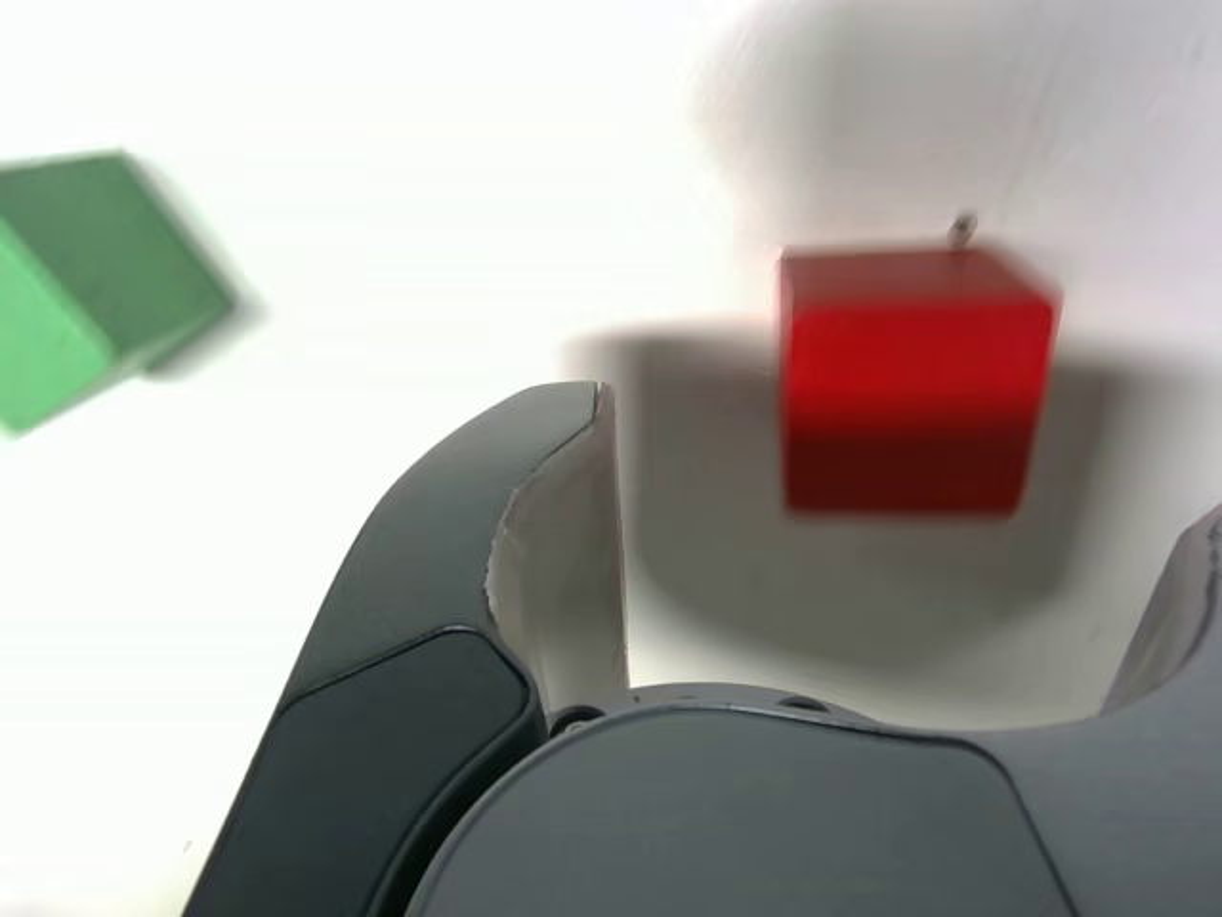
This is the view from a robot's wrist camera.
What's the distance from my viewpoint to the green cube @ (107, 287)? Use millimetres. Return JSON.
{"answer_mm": 150}
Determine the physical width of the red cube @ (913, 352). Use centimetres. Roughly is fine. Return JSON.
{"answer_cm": 4}
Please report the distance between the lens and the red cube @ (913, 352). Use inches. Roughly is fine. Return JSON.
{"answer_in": 5}
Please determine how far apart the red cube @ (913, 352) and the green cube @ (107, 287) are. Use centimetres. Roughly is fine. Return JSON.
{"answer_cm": 15}
